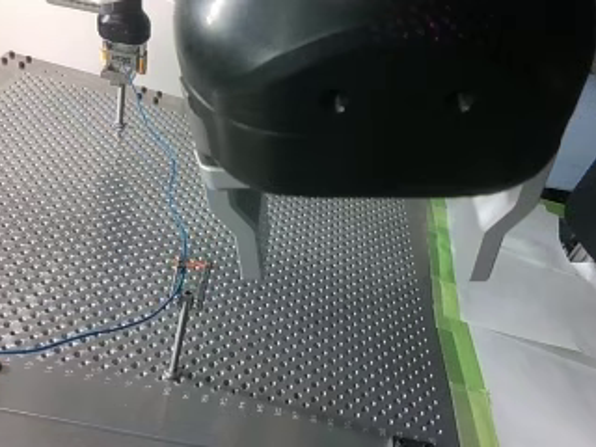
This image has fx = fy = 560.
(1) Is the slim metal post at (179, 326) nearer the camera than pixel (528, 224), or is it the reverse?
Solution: The slim metal post at (179, 326).
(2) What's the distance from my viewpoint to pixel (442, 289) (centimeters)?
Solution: 85.0 cm.
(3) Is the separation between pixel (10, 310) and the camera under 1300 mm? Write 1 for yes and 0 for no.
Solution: 1
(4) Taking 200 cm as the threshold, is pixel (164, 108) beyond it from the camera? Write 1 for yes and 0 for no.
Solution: 0
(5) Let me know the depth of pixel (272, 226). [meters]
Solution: 0.867 m.
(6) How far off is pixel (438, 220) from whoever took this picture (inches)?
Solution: 39.5 in.
